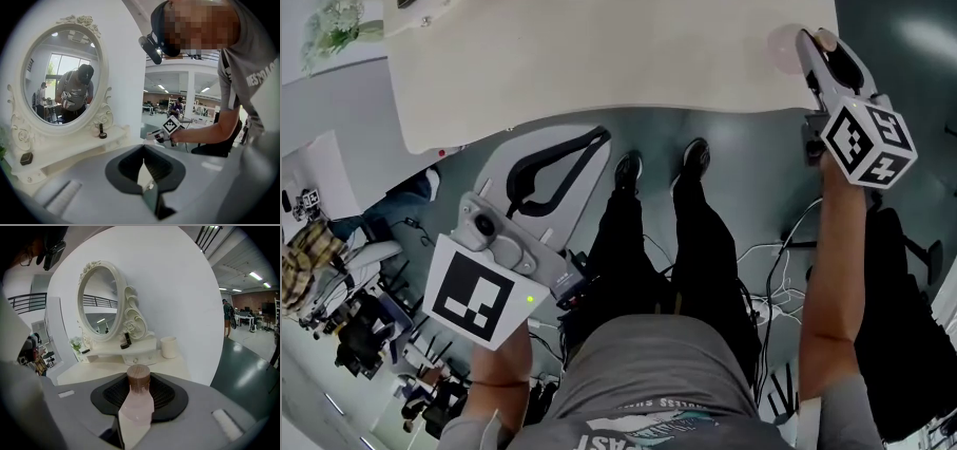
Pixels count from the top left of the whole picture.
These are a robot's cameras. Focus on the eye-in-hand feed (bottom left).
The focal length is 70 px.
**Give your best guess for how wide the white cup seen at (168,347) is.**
roughly 80 millimeters

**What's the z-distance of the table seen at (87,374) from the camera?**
roughly 339 millimeters

